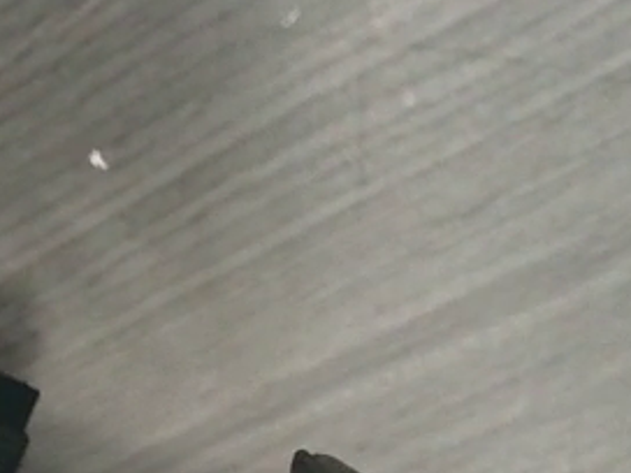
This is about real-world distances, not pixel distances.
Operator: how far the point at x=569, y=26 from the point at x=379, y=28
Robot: 0.029 meters
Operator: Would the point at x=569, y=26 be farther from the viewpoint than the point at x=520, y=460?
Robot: no
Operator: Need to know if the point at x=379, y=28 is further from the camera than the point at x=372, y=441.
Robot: no
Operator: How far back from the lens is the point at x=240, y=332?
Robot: 0.180 meters
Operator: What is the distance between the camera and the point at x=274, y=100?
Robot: 0.162 meters
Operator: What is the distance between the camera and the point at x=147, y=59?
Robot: 0.155 meters
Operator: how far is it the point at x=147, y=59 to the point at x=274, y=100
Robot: 0.021 meters
